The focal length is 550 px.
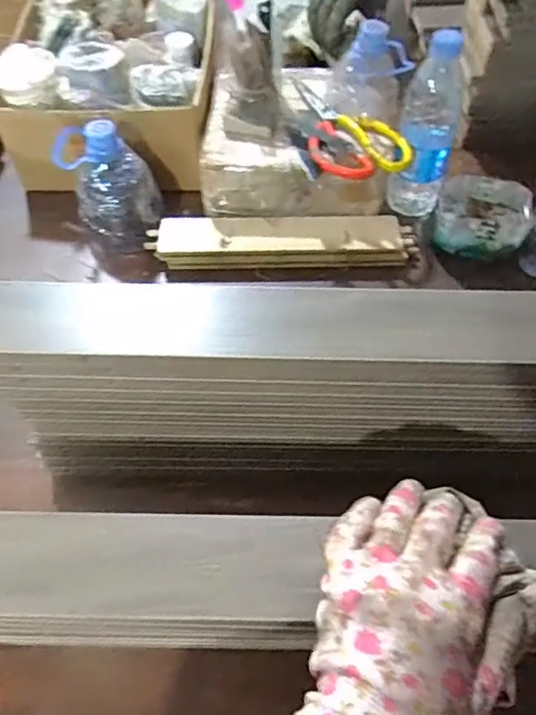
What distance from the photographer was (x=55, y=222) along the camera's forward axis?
2.313 feet

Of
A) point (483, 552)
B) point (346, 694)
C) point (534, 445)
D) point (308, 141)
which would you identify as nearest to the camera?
point (346, 694)

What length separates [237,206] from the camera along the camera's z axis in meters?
0.664

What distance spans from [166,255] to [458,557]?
47.4 centimetres

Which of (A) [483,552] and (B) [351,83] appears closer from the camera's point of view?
(A) [483,552]

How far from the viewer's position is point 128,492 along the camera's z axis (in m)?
0.529

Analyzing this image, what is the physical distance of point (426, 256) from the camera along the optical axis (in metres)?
0.692

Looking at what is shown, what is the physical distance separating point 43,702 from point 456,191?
26.60 inches

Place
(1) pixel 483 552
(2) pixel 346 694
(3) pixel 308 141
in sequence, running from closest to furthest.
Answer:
1. (2) pixel 346 694
2. (1) pixel 483 552
3. (3) pixel 308 141

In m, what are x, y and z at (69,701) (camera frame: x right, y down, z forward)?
(-0.156, 0.270, 0.431)

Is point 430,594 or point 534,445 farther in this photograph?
point 534,445

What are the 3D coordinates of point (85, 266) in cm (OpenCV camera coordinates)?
(-22.0, -11.0, 66.6)

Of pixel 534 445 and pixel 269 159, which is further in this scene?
pixel 269 159

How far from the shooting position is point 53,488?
1.705ft

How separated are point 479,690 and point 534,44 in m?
0.882

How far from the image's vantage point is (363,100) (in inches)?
26.40

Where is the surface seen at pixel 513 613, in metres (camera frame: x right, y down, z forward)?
(0.129, 0.135, 0.290)

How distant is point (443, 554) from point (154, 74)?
0.615 meters

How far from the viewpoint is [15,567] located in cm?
34.5

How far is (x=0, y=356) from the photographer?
0.376m

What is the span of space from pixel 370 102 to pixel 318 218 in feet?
0.513

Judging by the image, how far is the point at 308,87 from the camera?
69.4cm

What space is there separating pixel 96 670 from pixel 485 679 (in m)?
0.310
